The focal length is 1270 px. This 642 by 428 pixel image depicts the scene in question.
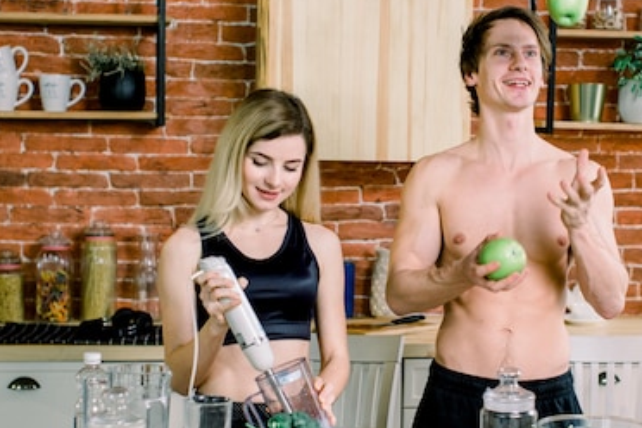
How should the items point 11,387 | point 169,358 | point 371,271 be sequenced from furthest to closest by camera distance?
point 371,271, point 11,387, point 169,358

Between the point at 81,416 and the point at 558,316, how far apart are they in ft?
4.04

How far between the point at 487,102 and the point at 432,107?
4.35 ft

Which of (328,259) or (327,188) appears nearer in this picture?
(328,259)

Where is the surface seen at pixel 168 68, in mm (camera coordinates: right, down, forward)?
(-556, -532, 4687)

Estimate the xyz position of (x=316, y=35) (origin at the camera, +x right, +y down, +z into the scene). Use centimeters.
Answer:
(-1, -61, 438)

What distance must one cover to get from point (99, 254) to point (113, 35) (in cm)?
79

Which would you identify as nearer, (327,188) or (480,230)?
(480,230)

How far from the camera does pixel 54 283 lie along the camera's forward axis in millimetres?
4528

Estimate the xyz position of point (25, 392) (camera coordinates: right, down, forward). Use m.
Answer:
(-0.92, 0.56, 4.05)

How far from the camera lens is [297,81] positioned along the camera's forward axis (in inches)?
173

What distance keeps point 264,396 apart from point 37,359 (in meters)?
1.83

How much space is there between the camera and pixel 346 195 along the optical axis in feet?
15.7

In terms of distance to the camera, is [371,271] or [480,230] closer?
[480,230]

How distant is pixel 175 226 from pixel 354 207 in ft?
2.19

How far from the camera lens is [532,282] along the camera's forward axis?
10.0 feet

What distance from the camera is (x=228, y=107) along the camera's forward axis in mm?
4710

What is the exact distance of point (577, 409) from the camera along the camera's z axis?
121 inches

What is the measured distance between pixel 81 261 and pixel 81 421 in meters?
2.24

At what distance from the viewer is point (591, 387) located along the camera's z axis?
132 inches

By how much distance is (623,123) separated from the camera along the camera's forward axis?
4.70 metres

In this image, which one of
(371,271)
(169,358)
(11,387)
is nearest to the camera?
(169,358)

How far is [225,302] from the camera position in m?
2.32
